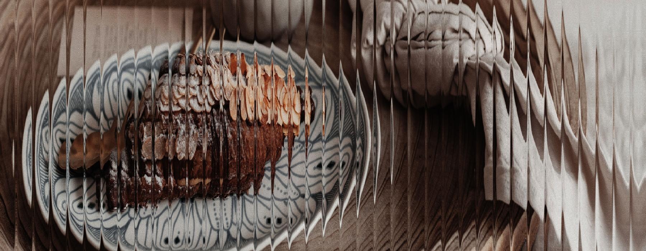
Not the pixel distance, the real one: how far is the dessert on plate at pixel column 197, row 132 from point column 371, row 13?
A) 12 cm
B) 22 cm
C) 7 cm
D) 38 cm
A
Camera-to-point column 371, row 13 range?
A) 15 cm
B) 29 cm
C) 54 cm
D) 102 cm
B
Point column 201, row 25 to point column 83, row 68, how far?
A) 2 cm
B) 4 cm
C) 8 cm
D) 15 cm
C
